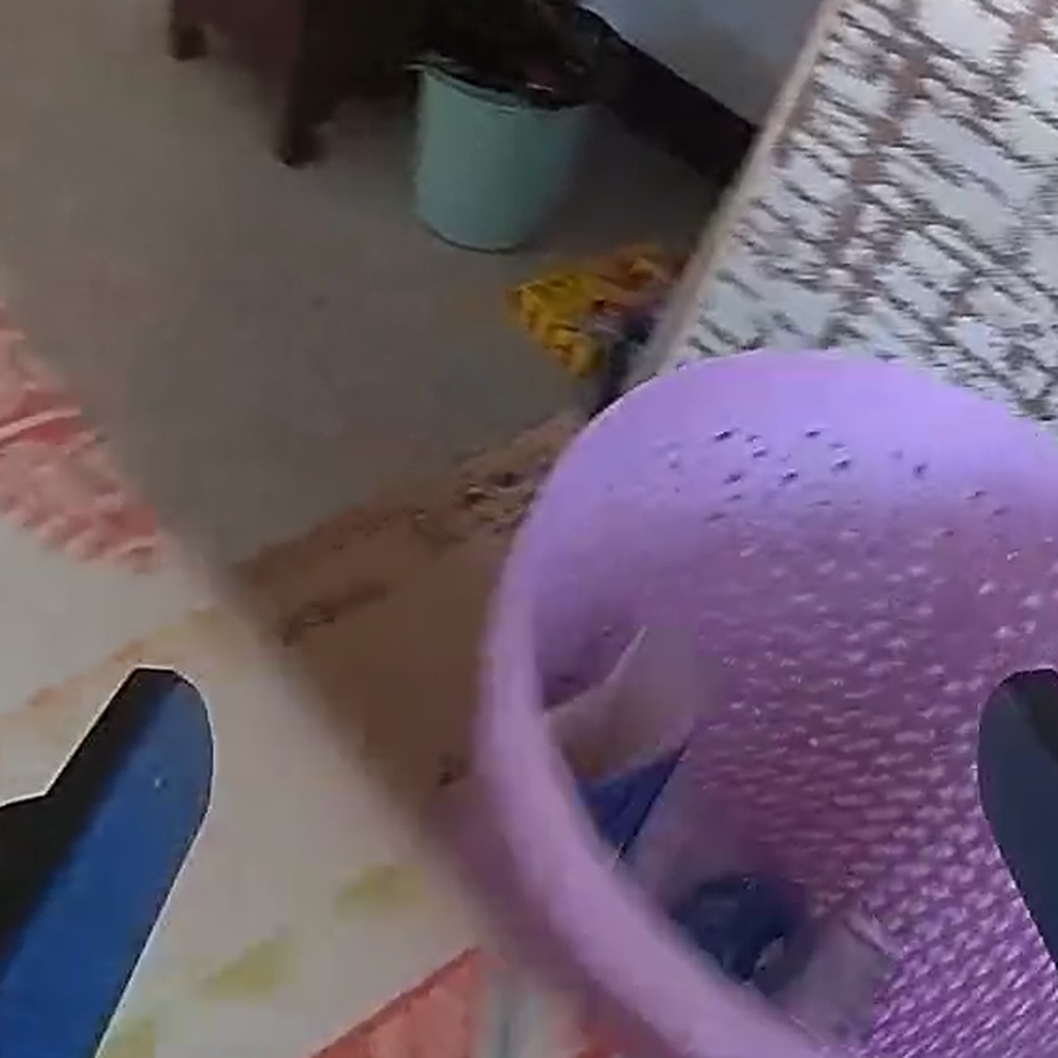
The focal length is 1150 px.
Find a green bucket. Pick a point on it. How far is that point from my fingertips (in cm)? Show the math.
Where the fingertips would meet: pixel (595, 672), depth ≈ 13.1 cm
Green bucket: pixel (494, 156), depth ≈ 141.4 cm
Ahead = object depth - fingertip depth = 141.4 - 13.1 = 128.3 cm
Right of the fingertips ≈ -12.8 cm
Down from the fingertips ≈ -30.6 cm
Distance = √(ahead² + right² + down²) = √(128.3² + (-12.8)² + (-30.6)²) = 132.5 cm
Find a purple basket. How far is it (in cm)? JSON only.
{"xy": [868, 544], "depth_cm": 36.8}
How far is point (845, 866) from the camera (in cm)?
40.9
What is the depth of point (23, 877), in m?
0.076
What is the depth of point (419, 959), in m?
0.201
